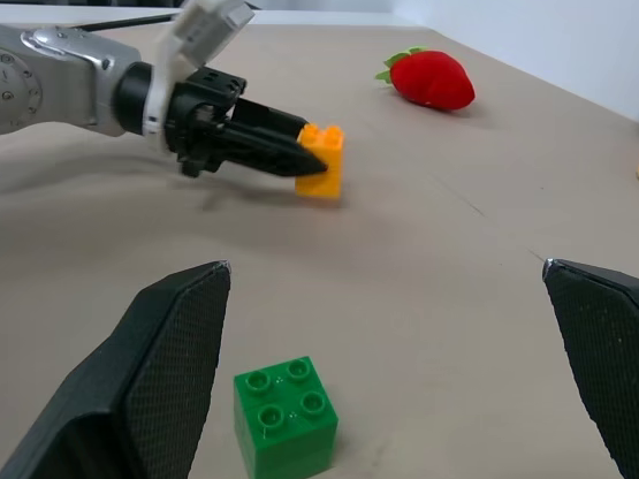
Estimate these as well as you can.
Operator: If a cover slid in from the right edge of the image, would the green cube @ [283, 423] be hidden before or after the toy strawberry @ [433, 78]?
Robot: After
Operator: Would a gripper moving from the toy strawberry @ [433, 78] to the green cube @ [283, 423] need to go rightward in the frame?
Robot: No
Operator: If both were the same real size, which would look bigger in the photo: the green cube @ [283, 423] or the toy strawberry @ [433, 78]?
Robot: The green cube
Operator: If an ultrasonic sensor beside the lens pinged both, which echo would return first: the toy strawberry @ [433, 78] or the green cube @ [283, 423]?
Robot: The green cube
